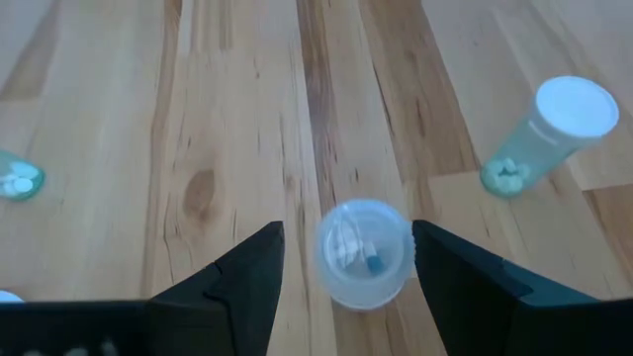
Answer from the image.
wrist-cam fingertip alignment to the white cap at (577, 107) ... 8cm to the right, 4cm up
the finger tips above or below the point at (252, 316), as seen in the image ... above
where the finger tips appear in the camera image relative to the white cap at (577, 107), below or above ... below
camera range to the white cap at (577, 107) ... 11cm
